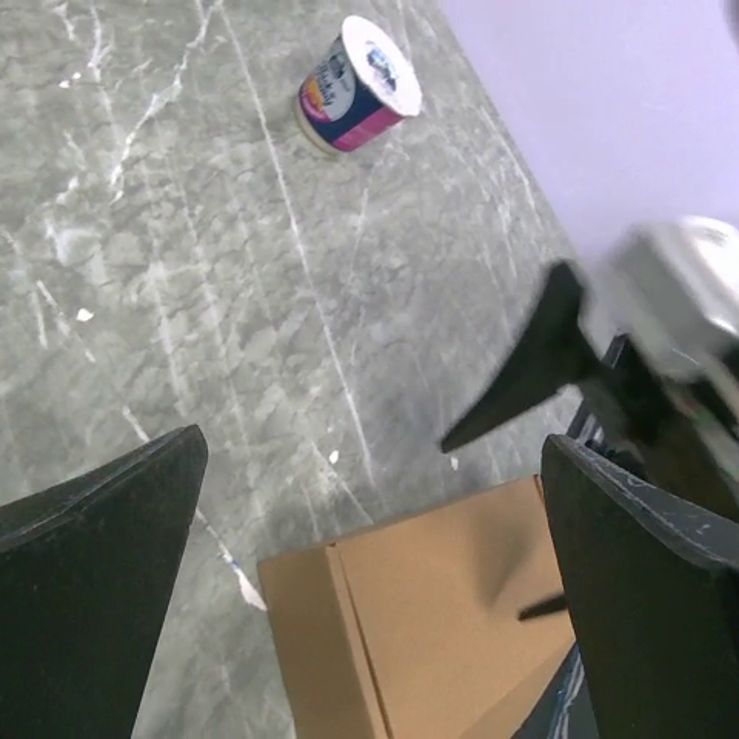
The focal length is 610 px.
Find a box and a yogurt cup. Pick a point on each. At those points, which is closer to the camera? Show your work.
Box: pixel (401, 638), depth ≈ 24.9 cm
Yogurt cup: pixel (362, 88), depth ≈ 37.0 cm
Depths: 24.9 < 37.0
Closer: box
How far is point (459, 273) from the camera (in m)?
0.501
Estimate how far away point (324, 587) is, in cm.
24.2
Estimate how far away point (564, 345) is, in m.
0.264
